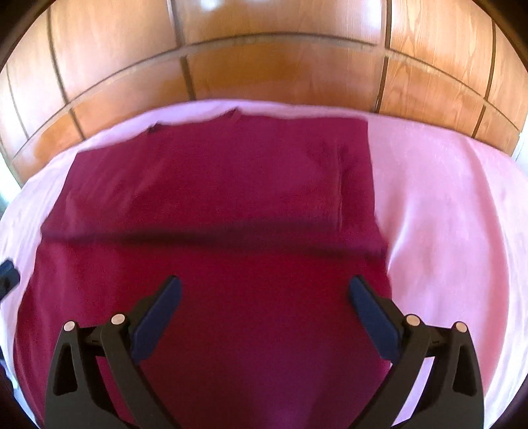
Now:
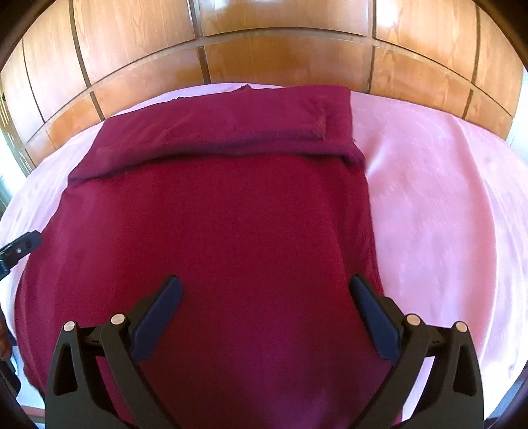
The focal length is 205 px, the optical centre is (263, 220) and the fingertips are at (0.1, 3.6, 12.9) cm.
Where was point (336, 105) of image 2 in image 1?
[353, 150]
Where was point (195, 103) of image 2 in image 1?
[172, 142]
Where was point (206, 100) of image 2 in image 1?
[186, 136]
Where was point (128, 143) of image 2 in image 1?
[94, 201]
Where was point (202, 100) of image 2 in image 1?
[181, 135]
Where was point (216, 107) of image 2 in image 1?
[198, 151]
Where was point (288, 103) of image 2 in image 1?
[291, 149]
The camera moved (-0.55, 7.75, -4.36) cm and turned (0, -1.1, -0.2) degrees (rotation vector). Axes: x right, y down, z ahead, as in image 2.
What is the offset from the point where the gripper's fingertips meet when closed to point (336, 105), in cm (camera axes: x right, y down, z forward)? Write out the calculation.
Same point in image 1: (353, 150)
Lens distortion: too large to triangulate
Depth by eye ~ 20.5 cm
Right of the camera ~ 8.8 cm
Down from the camera ~ -13.8 cm
Offset = (right, down, depth) - fingertips = (8.8, -13.8, 20.5) - (0.1, 3.6, 12.9) = (8.7, -17.4, 7.6) cm
Between the fingers? no
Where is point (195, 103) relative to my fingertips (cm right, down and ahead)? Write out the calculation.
Same point in image 1: (172, 142)
Lens distortion: too large to triangulate
Depth by eye ~ 22.4 cm
Right of the camera ~ -8.7 cm
Down from the camera ~ -15.2 cm
Offset = (right, down, depth) - fingertips = (-8.7, -15.2, 22.4) - (0.1, 3.6, 12.9) = (-8.8, -18.8, 9.5) cm
Between the fingers? no
